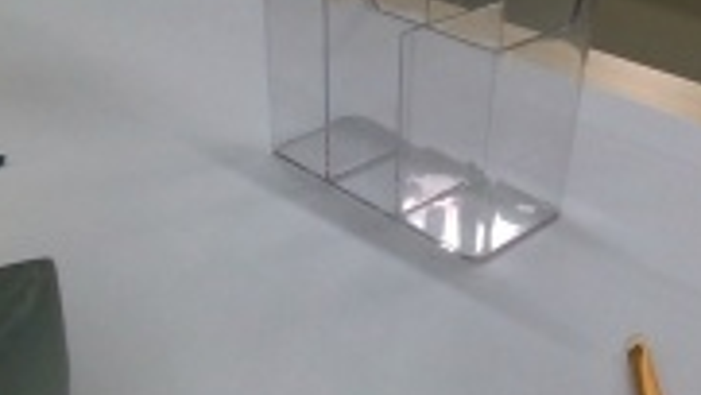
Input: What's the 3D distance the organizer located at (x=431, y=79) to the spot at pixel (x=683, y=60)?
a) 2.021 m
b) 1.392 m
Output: b
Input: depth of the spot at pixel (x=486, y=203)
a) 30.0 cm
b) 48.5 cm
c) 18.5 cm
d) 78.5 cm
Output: a
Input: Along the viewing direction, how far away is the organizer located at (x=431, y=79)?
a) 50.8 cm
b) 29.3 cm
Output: b
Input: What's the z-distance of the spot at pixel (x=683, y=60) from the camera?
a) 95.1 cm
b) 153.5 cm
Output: b
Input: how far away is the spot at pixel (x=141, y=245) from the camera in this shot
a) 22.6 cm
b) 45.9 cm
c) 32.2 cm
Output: c
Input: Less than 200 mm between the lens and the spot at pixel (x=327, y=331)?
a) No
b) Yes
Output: a
